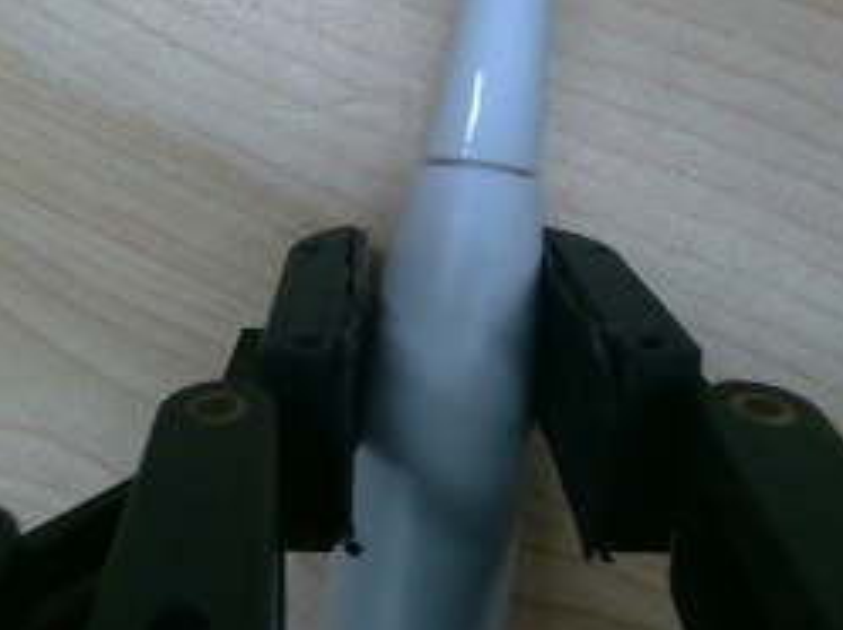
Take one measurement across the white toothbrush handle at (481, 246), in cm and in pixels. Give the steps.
Real size ~ 1.7 cm
Edges: (396, 233), (540, 255)
Size in the image = sqrt((540 - 396)**2 + (255 - 233)**2) = 146 px
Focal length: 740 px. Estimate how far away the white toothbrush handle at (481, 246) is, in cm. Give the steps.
Distance from the camera = focal length * real size / size in the image = 740 * 1.7 / 146 = 8.6 cm
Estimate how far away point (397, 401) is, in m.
0.085
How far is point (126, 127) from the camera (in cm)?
11.3
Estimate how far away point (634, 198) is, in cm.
11.1
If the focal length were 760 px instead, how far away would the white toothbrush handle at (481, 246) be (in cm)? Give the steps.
Distance from the camera = focal length * real size / size in the image = 760 * 1.7 / 146 = 8.8 cm
